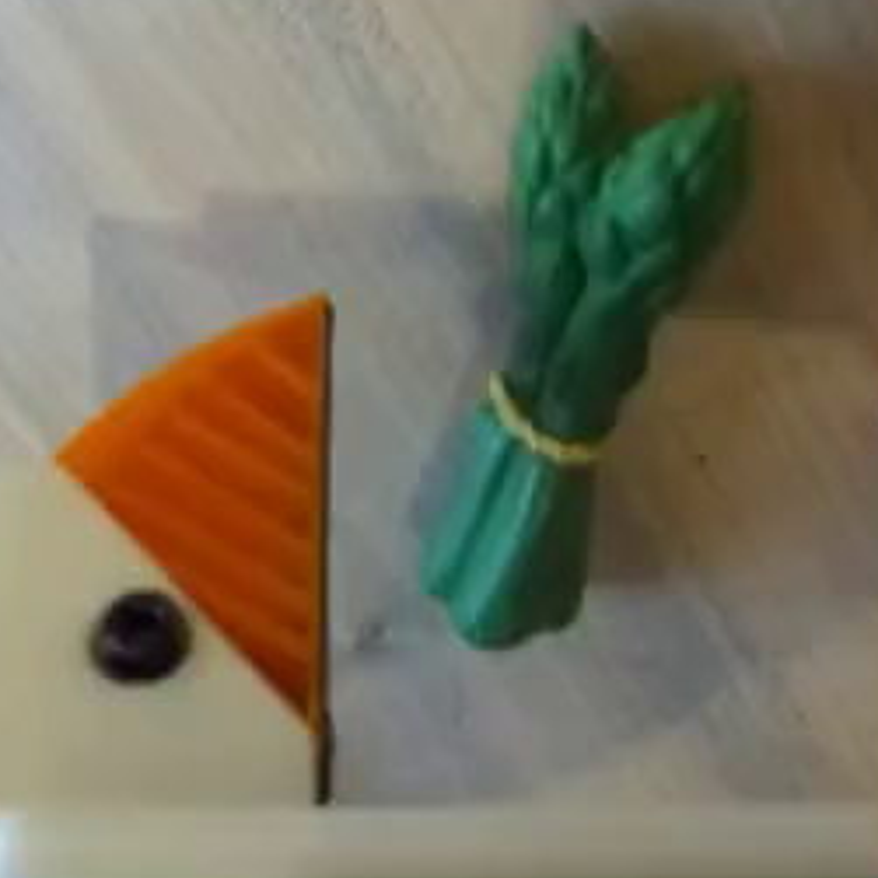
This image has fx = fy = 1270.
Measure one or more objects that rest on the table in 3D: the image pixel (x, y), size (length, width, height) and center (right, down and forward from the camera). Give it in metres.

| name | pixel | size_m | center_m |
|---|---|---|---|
| green toy asparagus bunch | [613, 225] | [0.092, 0.028, 0.029] | [0.018, -0.011, 0.193] |

